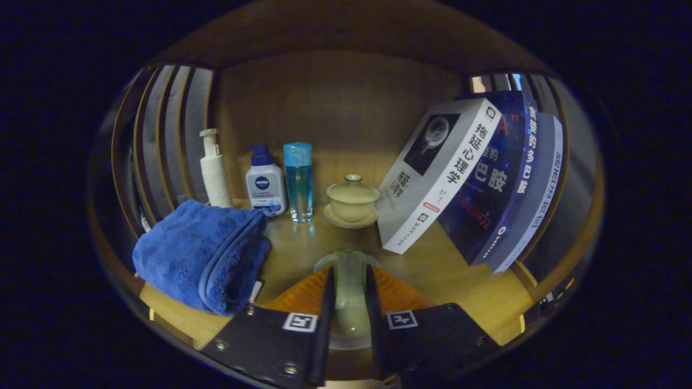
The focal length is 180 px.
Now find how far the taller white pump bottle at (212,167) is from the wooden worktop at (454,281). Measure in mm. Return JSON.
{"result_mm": 399}

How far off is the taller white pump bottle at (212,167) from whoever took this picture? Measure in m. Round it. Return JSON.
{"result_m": 0.22}

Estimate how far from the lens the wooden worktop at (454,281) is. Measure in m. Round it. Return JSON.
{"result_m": 0.17}

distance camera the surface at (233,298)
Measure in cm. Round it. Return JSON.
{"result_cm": 11}

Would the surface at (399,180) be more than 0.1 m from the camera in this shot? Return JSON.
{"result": true}

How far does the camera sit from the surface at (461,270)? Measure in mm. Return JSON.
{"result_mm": 185}

